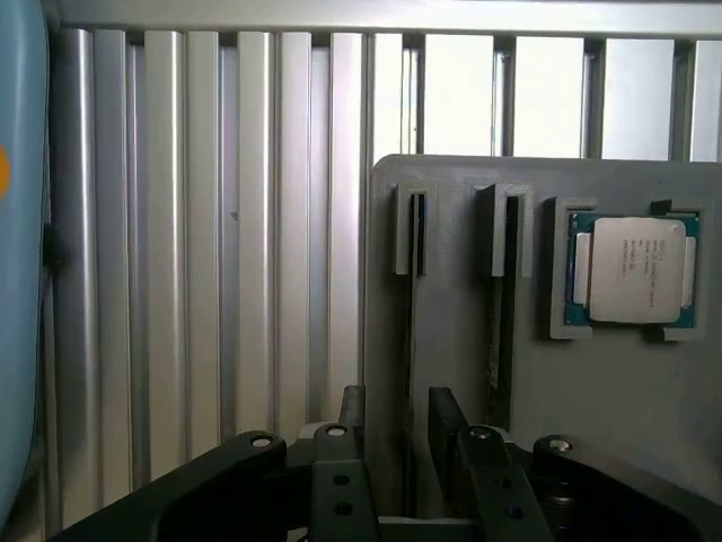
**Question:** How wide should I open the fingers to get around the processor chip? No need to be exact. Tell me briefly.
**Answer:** About 4 cm, judging by the image.

